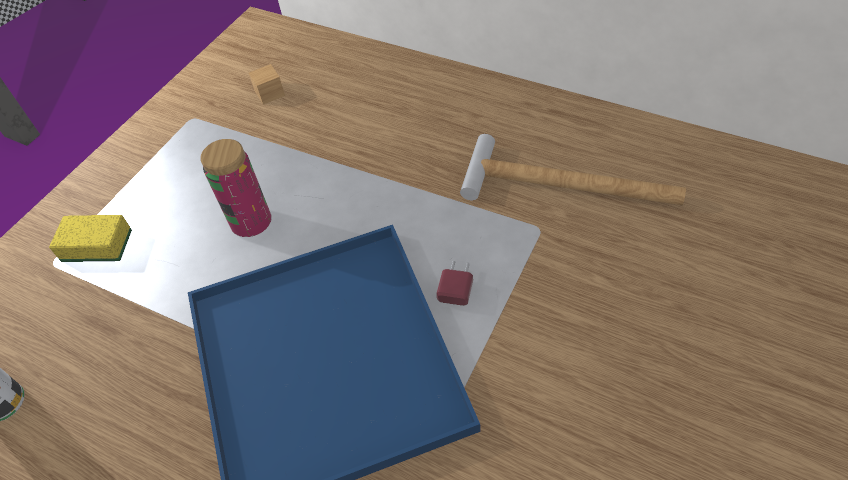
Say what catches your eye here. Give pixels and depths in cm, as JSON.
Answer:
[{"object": "sponge", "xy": [91, 238], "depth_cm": 98.1}, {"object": "cube", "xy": [267, 84], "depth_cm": 115.7}]

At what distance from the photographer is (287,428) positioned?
2.683ft

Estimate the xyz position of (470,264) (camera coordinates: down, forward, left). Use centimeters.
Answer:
(3.3, 94.3, -6.2)

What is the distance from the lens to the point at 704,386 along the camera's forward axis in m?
0.810

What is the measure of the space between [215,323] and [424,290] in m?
0.274

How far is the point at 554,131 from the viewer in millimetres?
1084

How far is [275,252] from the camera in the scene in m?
0.984

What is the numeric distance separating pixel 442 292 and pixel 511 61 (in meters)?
0.557

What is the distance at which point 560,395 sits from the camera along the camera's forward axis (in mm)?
818

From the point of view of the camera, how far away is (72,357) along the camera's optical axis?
2.973 ft

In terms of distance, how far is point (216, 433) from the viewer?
802 mm

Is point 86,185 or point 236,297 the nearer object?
point 236,297

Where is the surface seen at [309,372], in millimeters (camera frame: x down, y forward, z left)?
(161, 860, 139)

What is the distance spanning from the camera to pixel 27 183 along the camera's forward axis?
94.31 inches

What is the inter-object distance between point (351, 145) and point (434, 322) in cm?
36.5

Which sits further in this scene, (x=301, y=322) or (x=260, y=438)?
(x=301, y=322)

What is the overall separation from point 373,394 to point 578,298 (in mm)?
284
